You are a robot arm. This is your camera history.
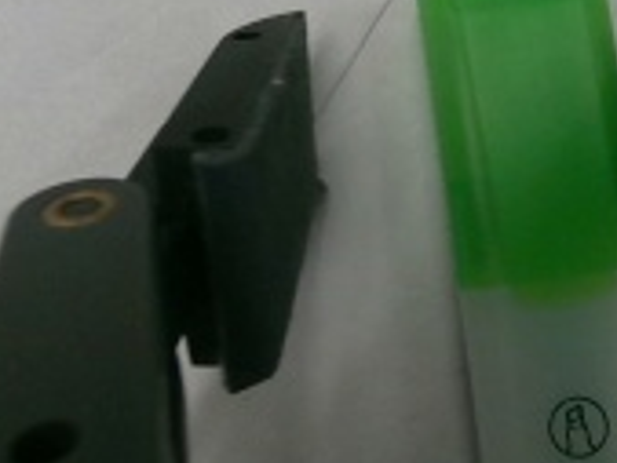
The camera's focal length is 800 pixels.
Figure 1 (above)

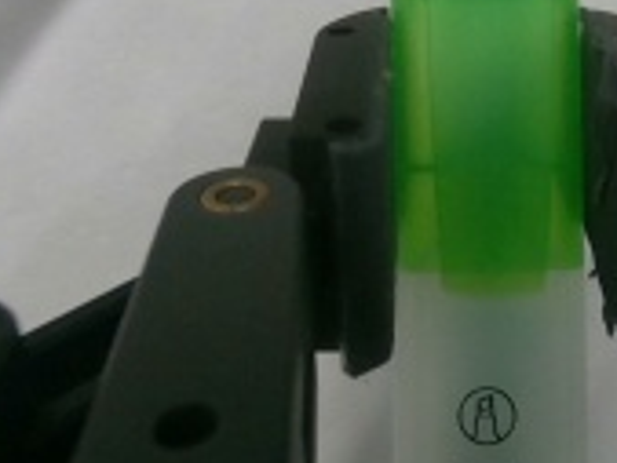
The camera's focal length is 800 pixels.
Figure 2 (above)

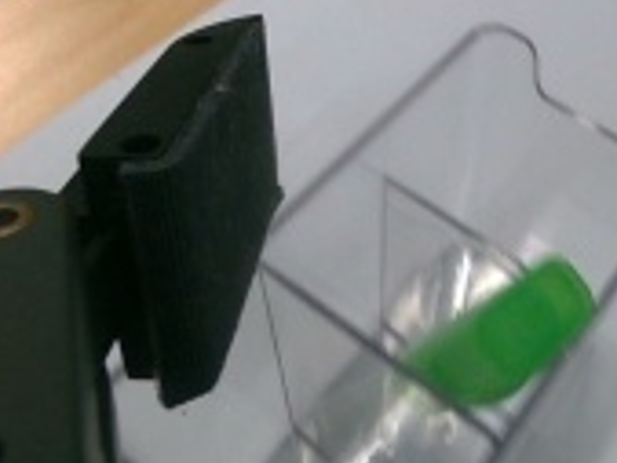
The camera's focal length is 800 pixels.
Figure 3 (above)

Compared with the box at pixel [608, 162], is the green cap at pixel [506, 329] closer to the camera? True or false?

True.

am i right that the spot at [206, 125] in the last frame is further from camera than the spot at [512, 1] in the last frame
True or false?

False.

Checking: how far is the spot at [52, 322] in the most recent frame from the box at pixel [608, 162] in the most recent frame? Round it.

0.15 metres.

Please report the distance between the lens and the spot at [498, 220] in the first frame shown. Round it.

0.09 metres.

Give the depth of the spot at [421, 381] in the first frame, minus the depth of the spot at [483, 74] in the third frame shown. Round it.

-0.08 metres.

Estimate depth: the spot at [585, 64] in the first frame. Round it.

0.09 metres.

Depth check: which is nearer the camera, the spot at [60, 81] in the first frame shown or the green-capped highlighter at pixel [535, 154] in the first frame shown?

The green-capped highlighter at pixel [535, 154] in the first frame shown.

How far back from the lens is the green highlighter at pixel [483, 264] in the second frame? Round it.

0.09 metres.

